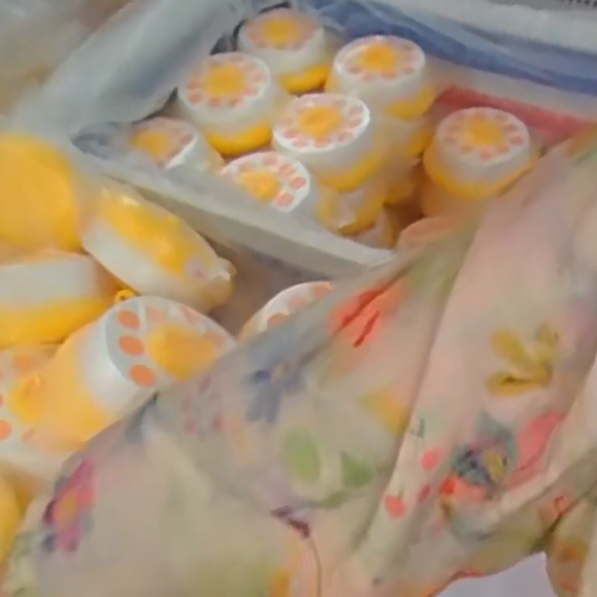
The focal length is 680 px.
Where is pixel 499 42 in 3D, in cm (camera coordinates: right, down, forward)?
(32.3, -41.0, 108.6)

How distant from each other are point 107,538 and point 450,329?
0.598 ft

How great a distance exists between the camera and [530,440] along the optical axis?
0.263 metres

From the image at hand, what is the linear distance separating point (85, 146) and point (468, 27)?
64.9cm

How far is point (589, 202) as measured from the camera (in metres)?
0.211

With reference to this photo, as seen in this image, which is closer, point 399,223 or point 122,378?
point 122,378

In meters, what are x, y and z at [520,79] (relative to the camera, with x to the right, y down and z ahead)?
(0.360, -0.354, 1.097)

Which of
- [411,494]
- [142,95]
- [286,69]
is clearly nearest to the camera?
[411,494]

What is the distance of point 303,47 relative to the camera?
3.686 ft

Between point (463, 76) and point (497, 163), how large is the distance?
158mm

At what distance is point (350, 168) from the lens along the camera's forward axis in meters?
0.980

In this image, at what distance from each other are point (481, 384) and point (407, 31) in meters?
1.008

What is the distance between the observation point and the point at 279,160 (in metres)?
0.917

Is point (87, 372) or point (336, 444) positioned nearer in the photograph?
point (336, 444)

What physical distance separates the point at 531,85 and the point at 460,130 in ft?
0.454

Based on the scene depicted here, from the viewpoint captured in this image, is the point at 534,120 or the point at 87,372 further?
the point at 534,120

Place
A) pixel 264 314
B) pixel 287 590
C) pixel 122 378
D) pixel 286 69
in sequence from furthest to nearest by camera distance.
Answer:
pixel 286 69 → pixel 264 314 → pixel 122 378 → pixel 287 590

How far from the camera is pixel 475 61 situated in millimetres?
1102

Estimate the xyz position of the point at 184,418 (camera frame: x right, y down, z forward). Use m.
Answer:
(-0.050, 0.052, 0.296)

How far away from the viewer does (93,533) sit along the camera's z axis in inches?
12.02

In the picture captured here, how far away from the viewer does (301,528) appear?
312 mm

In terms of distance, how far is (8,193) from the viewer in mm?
772

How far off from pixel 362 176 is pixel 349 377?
0.756m
